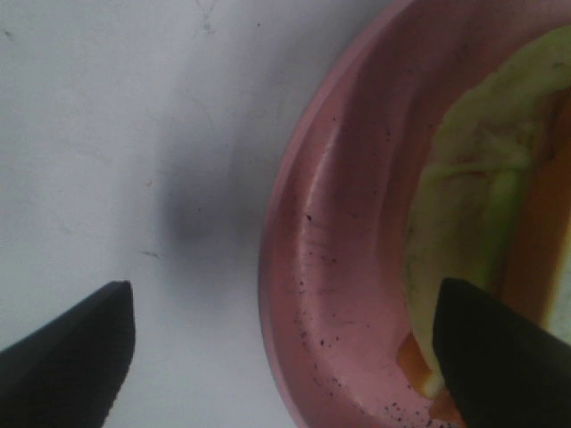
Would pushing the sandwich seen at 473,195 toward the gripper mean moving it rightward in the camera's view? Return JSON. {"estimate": "no"}
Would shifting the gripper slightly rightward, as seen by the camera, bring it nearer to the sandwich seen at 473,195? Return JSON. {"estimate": "yes"}
